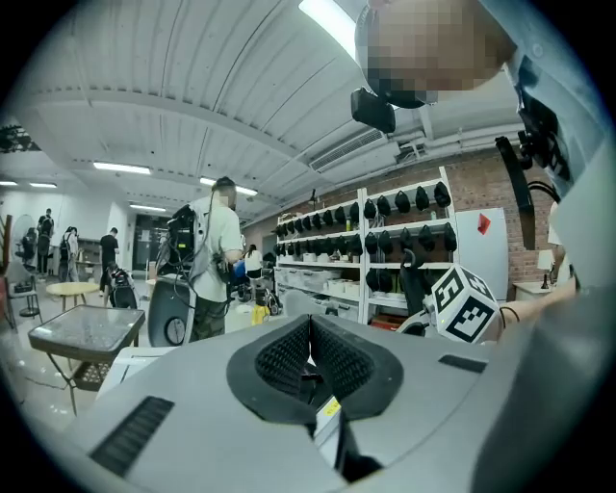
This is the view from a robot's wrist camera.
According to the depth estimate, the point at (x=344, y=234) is 1.99 meters from the camera.
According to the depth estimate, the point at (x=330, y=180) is 2.76 meters from the camera.
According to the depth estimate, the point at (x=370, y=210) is 1.72 meters from the camera.
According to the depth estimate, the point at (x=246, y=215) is 5.06 meters from the camera.
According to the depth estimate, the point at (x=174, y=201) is 3.67 meters from the camera.
